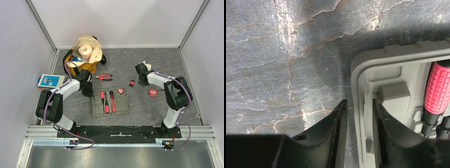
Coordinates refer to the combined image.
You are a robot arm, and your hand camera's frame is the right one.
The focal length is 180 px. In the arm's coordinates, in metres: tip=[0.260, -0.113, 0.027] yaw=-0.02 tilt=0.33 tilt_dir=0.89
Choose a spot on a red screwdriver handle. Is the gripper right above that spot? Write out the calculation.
Red screwdriver handle: pixel (440, 84)
Where the gripper would land: (359, 104)
Error right in the image ≈ 0.068 m
Error up in the image ≈ 0.013 m
Image right, in the arm's axes = (cos(yaw), sin(yaw)) = (cos(-0.02), sin(-0.02)) = (1.000, -0.020)
Image up, in the arm's axes = (-sin(yaw), cos(yaw)) = (0.020, 1.000)
Move = error right × image right + error up × image up = 0.068 × (1.000, -0.020) + 0.013 × (0.020, 1.000) = (0.068, 0.012) m
New position = tip + move = (0.260, -0.113) + (0.068, 0.012) = (0.328, -0.101) m
Distance to move = √(0.068² + 0.012²) = 0.069 m
Lined up (within 0.02 m)? 0.069 ≥ 0.02, so no
